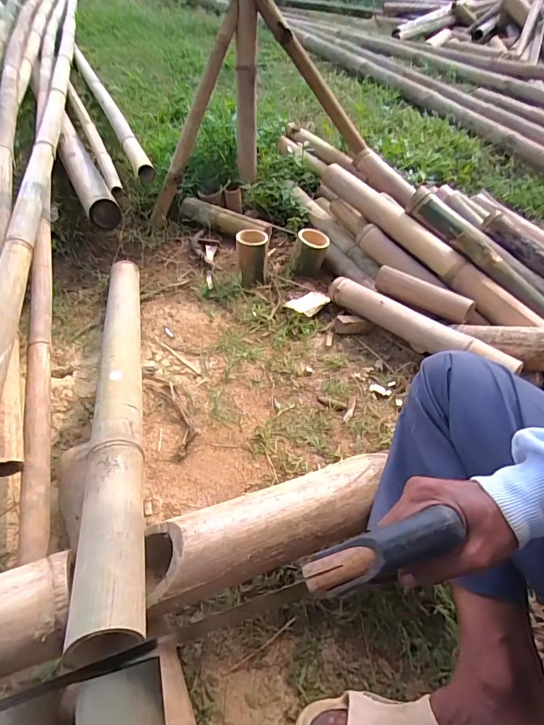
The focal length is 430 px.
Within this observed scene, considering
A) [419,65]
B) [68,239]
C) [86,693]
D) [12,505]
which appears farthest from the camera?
[419,65]

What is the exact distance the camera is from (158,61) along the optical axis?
1930 millimetres

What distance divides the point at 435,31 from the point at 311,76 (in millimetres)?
1488

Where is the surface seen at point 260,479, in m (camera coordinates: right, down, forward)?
(-0.019, 0.191, 0.696)

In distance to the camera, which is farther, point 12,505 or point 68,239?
point 68,239

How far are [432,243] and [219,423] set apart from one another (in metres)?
0.625

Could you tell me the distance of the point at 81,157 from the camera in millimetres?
1199

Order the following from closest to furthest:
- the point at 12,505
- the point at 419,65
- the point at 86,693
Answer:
the point at 86,693 < the point at 12,505 < the point at 419,65

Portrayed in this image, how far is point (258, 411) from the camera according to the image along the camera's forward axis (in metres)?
0.805

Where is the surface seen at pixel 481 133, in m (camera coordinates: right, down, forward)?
(0.716, -0.782, 1.455)

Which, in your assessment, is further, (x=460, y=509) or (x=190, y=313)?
(x=190, y=313)

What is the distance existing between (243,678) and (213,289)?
773 mm

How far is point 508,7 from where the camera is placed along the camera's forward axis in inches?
76.85

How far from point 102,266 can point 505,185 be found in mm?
1270

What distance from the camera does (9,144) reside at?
1.001 metres

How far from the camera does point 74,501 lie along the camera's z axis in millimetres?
560

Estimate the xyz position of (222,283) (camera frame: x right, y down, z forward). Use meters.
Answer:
(-0.123, -0.196, 1.053)

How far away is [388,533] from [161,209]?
1117 millimetres

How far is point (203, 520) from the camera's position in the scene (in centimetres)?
47.3

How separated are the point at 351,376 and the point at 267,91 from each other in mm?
1457

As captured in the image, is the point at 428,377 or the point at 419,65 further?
the point at 419,65

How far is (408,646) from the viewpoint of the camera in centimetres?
55.1

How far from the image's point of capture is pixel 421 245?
97.2cm
